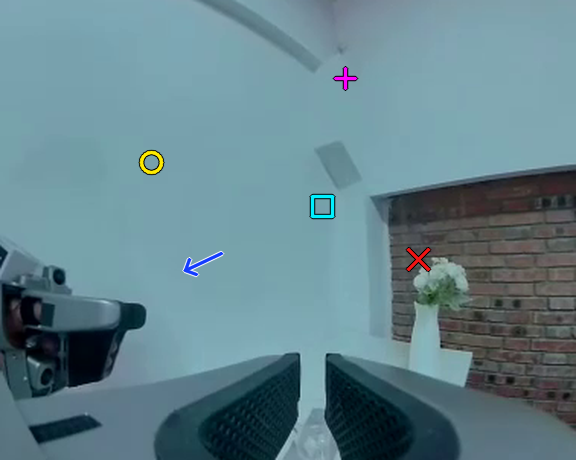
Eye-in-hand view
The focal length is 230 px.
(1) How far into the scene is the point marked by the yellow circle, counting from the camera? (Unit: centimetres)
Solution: approximately 58.0 cm
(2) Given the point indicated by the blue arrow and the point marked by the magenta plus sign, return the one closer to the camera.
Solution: the point indicated by the blue arrow
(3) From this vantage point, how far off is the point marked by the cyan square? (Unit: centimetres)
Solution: approximately 103.8 cm
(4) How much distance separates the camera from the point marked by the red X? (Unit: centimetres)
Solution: approximately 98.3 cm
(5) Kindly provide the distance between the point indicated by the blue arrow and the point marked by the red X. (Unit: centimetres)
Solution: approximately 97.7 cm
